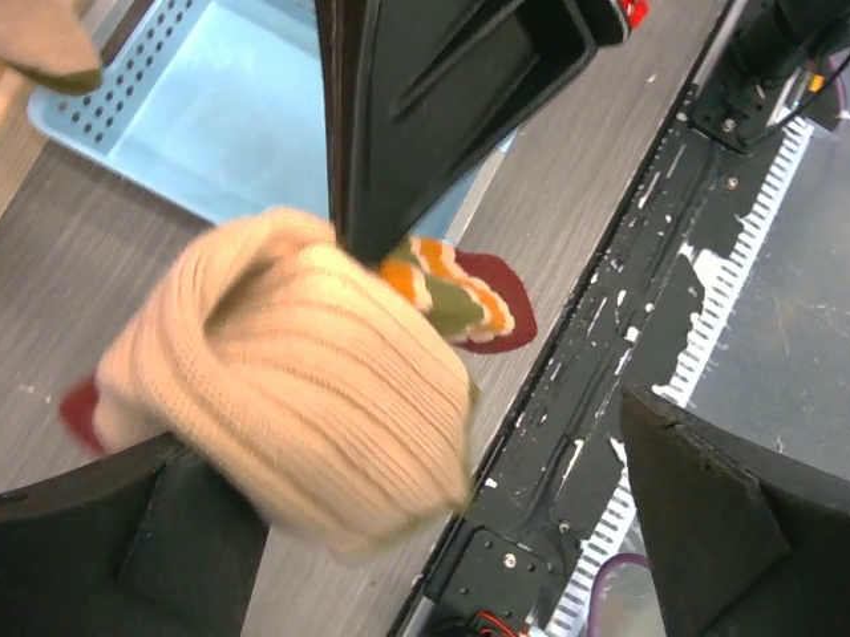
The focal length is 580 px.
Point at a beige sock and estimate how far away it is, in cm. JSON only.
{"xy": [278, 358], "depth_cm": 11.5}
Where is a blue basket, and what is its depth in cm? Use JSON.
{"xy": [199, 122], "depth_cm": 47.2}
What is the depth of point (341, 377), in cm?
11.6
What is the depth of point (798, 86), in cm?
56.1
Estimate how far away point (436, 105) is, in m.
0.14
